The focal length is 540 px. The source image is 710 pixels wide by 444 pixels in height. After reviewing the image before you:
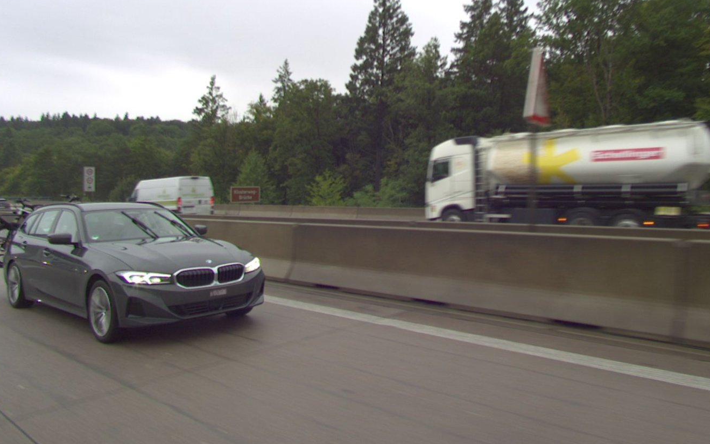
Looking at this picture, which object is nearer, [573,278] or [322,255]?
[573,278]

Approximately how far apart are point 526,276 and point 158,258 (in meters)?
5.25

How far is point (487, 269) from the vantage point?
689 centimetres

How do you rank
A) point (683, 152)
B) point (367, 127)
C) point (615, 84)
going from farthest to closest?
point (367, 127) → point (615, 84) → point (683, 152)

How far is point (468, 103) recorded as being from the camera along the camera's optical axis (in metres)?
65.0

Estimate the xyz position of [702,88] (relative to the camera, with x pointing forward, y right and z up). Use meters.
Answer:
(55.17, 36.66, 13.64)

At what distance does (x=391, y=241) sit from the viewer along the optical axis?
7.94m

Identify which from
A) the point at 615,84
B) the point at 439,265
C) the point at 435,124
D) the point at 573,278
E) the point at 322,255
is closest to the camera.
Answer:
the point at 573,278

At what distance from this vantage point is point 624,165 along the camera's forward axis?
52.3 feet

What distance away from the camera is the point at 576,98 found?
2017 inches

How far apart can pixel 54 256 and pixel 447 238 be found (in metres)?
5.23

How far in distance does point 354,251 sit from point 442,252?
171 centimetres

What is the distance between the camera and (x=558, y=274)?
20.5 ft

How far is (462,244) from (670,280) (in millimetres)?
2467

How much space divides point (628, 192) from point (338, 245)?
11.3 meters

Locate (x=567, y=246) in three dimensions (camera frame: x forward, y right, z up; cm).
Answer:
(620, 246, -28)

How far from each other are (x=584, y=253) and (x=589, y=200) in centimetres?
1234

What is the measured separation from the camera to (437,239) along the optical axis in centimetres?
739

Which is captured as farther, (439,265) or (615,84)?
(615,84)

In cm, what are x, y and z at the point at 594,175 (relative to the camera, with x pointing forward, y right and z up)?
(1665, 753, 142)

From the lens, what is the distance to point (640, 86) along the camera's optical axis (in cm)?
4996

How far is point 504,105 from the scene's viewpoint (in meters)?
69.2
